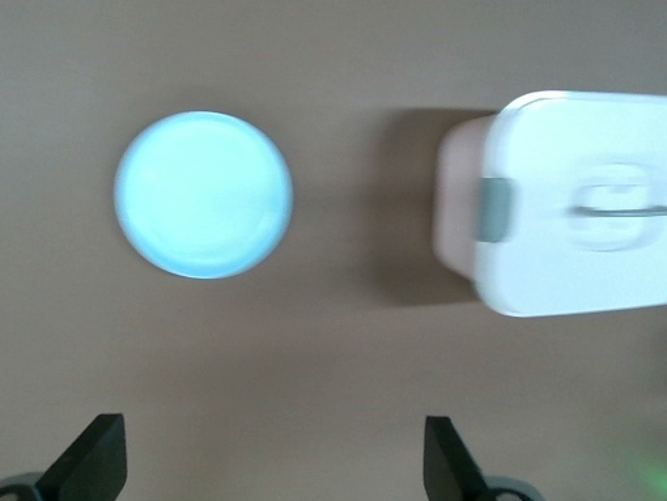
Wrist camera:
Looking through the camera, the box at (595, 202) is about 56 centimeters away.
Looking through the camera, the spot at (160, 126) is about 53 centimeters away.
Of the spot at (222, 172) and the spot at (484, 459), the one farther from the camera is the spot at (484, 459).
